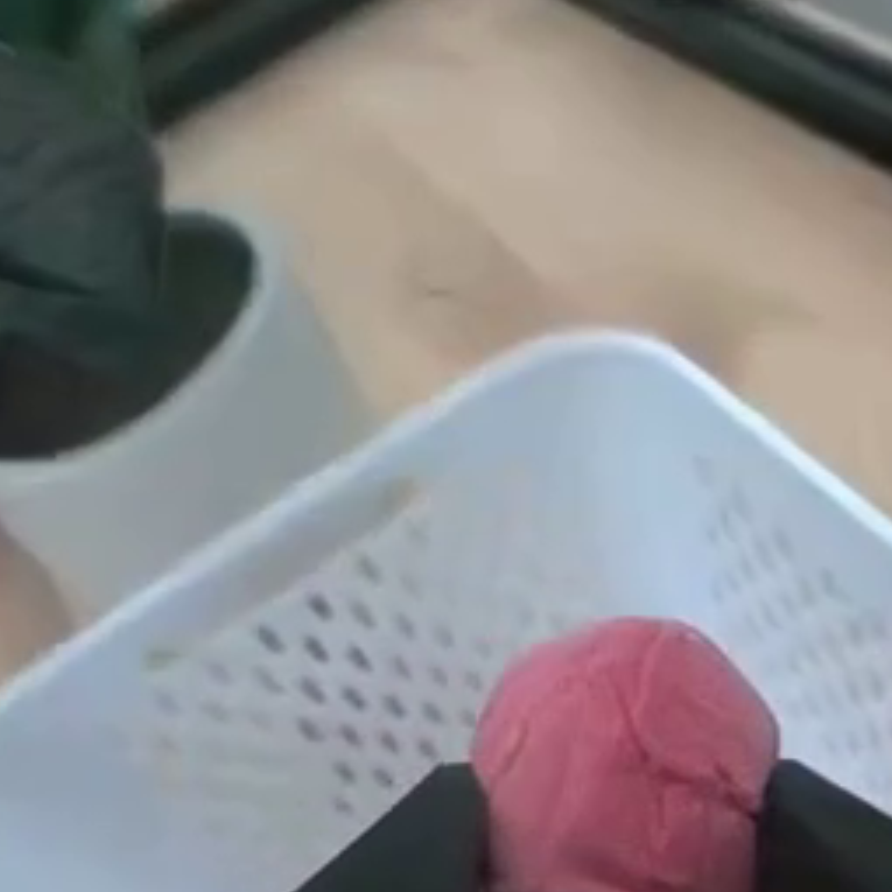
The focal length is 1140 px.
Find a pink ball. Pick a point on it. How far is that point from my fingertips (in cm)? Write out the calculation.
Where the fingertips would meet: at (617, 801), depth ≈ 10.9 cm
Pink ball: at (624, 739), depth ≈ 9.7 cm
Forward = object depth - fingertip depth = 9.7 - 10.9 = -1.2 cm
Right of the fingertips ≈ -0.1 cm
Down from the fingertips ≈ -0.7 cm
Distance = √(forward² + right² + down²) = √((-1.2)² + (-0.1)² + (-0.7)²) = 1.4 cm
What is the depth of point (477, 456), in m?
0.209
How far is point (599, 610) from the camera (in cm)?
24.7
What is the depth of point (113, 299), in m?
0.262
